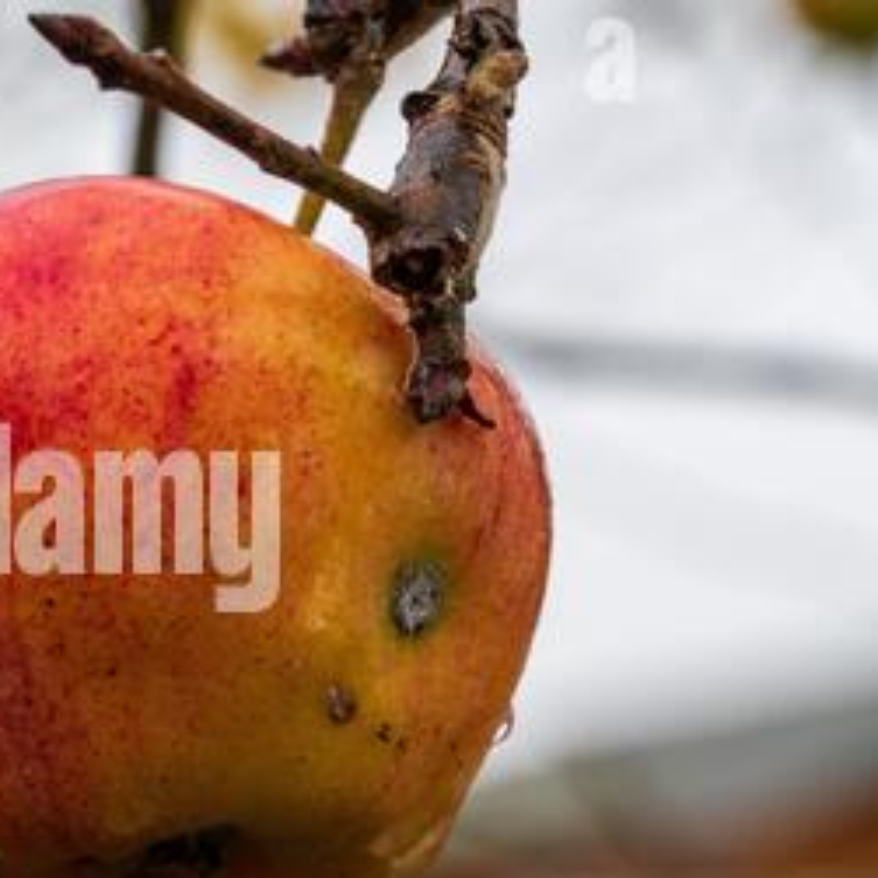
(1) Estimate depth: the twig at [211, 117].
Solution: 45.1 cm
(2) From where this photo was taken, how far away is the apple at [166, 557]?
Solution: 47.8 cm
(3) The point at [404, 697] — depth?
Solution: 48.5 cm
(4) At what distance from the camera does the point at [327, 337] appear?
Solution: 47.8 cm
(5) depth of the point at [459, 229]
Solution: 45.6 cm
(6) what is distance between the apple at [166, 557] and the twig at [211, 117]
Solution: 4.9 cm
(7) Find the distance between the point at [344, 596] and the point at [459, 229].
Solution: 4.2 cm
